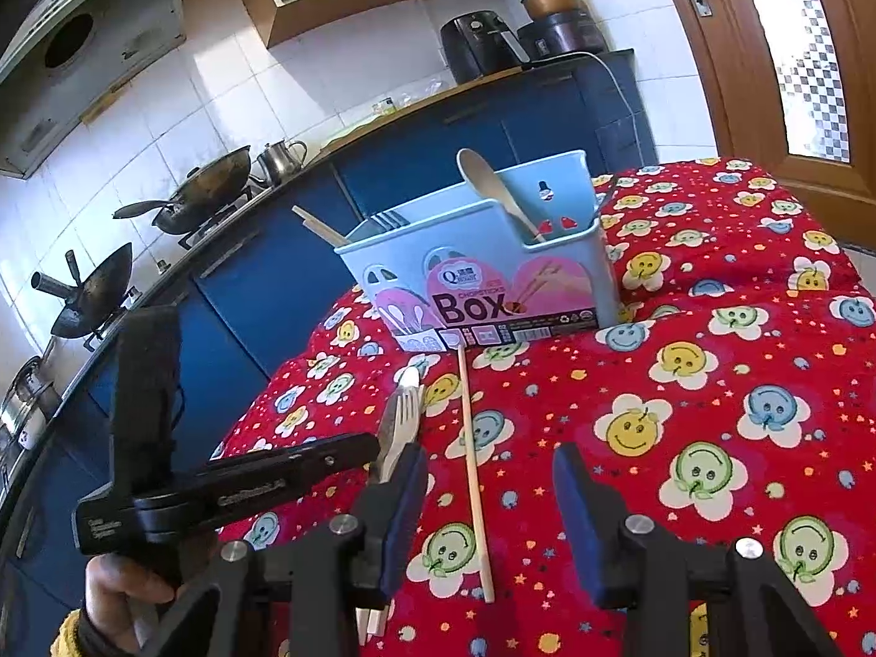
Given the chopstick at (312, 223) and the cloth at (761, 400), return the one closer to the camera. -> the cloth
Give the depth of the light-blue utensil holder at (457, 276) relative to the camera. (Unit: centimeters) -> 24.7 centimeters
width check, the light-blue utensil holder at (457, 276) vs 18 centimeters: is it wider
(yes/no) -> no
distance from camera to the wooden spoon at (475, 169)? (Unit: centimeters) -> 23.9 centimeters
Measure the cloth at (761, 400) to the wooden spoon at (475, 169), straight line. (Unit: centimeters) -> 22.5 centimeters
